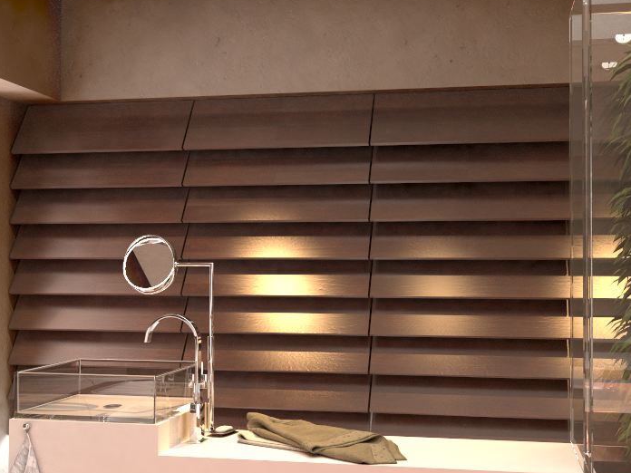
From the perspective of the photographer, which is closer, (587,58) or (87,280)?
(587,58)

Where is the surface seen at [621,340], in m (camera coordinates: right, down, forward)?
(0.72, 0.24, 1.85)

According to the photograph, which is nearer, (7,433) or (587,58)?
(587,58)

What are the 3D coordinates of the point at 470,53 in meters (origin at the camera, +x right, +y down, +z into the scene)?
(0.77, -0.91, 3.98)

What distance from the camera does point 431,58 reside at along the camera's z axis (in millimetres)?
4021

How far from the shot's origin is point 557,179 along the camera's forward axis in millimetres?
3792

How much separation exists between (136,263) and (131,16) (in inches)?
91.0

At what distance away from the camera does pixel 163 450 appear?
7.02ft

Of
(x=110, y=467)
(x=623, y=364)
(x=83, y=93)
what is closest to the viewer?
(x=623, y=364)

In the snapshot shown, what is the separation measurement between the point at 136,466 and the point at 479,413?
2.13m

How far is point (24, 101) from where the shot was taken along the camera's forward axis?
176 inches

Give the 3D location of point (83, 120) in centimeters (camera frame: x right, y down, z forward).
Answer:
(-126, -63, 446)

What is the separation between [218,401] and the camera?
413cm

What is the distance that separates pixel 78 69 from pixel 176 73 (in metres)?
0.56

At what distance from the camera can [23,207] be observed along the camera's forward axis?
4458mm

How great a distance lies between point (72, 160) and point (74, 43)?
2.09 feet

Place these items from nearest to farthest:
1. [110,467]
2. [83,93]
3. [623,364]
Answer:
[623,364] → [110,467] → [83,93]

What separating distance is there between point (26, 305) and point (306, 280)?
1577 mm

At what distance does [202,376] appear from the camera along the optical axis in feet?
7.44

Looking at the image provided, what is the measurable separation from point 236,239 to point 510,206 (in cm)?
141

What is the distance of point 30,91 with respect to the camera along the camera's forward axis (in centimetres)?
423

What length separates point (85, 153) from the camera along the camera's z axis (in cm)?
445
